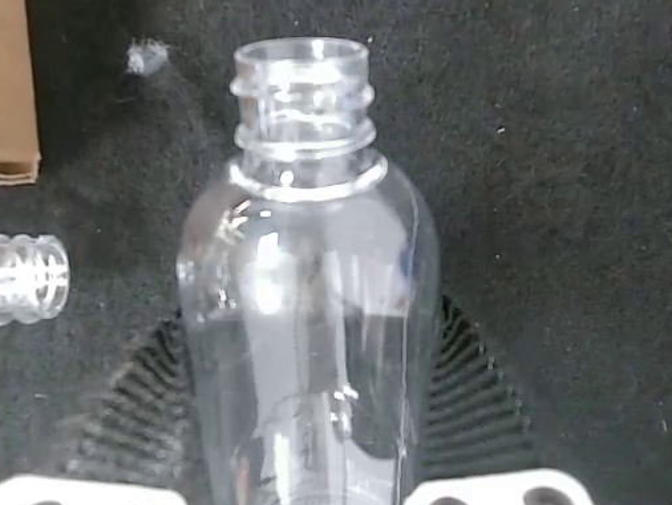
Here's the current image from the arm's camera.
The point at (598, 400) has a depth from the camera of 151 millimeters.
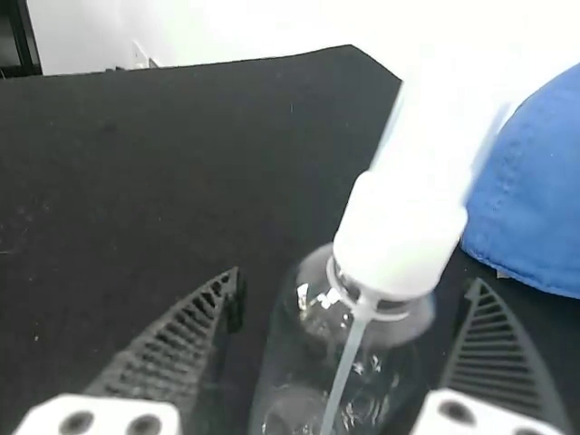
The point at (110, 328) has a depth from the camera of 181 millimeters.
